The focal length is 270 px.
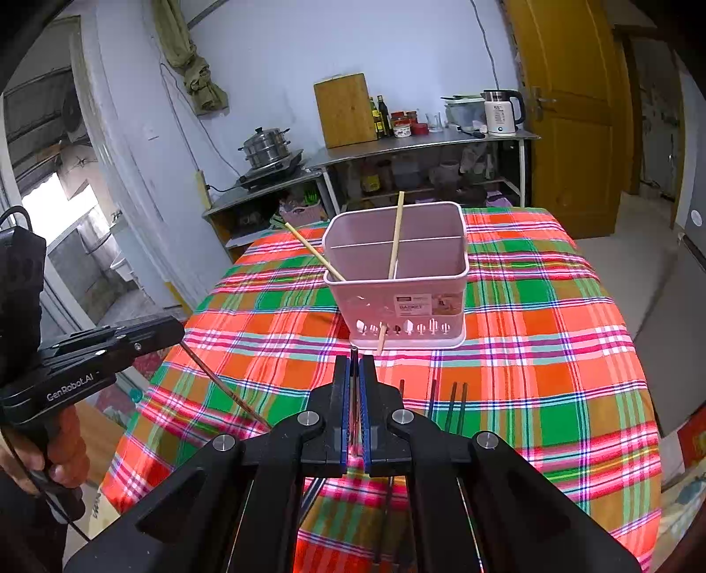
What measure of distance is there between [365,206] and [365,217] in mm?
1427

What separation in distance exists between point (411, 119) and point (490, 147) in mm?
508

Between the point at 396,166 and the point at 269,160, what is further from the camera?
the point at 396,166

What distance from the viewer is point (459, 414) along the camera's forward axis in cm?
24.1

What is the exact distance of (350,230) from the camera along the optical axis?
329mm

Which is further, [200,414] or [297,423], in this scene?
[200,414]

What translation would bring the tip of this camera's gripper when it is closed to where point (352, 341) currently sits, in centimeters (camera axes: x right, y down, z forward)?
(0.1, 2.2, 21.6)

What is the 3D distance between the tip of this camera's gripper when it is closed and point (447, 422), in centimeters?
16.9

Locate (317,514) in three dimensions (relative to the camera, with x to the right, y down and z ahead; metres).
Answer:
(-0.032, 0.210, 0.196)

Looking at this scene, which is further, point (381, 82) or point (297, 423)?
point (381, 82)

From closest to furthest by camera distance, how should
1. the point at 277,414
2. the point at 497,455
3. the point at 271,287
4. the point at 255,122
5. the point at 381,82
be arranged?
the point at 497,455 < the point at 277,414 < the point at 271,287 < the point at 381,82 < the point at 255,122

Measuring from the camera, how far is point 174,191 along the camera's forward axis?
112.9 cm

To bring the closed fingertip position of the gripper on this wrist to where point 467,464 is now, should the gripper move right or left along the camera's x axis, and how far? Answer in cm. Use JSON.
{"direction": "right", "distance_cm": 3.1}

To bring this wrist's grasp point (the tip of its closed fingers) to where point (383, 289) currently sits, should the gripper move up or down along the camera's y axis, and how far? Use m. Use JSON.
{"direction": "up", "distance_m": 0.043}

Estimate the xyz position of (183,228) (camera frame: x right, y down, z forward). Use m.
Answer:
(-0.899, -0.364, 1.225)

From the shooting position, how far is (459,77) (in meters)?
1.119

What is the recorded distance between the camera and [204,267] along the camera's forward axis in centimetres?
140.8

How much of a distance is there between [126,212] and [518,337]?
1659mm

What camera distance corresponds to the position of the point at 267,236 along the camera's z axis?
28.10 inches

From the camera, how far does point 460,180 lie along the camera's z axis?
4.597 feet

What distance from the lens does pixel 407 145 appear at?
1.122m

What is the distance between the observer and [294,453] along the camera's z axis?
0.063 m

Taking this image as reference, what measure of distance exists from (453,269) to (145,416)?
0.512m

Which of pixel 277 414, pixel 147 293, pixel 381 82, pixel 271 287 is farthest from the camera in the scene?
pixel 147 293

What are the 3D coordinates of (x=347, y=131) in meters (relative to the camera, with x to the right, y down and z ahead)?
(-0.023, -0.976, 1.401)

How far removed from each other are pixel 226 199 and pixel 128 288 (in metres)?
2.514

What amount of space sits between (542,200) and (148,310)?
3185 mm
